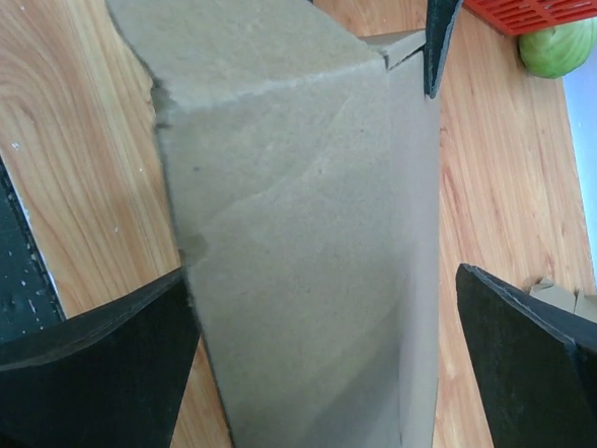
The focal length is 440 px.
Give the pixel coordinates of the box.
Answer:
(294, 166)

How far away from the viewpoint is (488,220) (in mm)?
487

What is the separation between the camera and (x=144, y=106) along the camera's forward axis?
0.875ft

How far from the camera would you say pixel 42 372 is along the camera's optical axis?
0.234ft

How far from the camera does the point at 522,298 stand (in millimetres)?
104

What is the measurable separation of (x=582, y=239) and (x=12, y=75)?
735 mm

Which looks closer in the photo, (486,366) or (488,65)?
(486,366)

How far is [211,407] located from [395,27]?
0.358m

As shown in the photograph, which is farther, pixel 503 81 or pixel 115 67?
pixel 503 81

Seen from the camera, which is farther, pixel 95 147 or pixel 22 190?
pixel 95 147

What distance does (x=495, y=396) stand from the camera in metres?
0.115

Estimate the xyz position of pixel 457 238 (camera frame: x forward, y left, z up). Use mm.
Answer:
(449, -169, -16)

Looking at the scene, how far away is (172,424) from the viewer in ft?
0.411

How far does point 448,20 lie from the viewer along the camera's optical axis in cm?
15.7

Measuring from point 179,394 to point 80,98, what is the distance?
0.187m

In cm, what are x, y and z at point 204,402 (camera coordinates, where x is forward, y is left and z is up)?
(28.1, 5.9, -11.4)

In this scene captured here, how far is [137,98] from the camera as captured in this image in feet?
0.867

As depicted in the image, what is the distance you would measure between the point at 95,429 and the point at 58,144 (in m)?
0.195
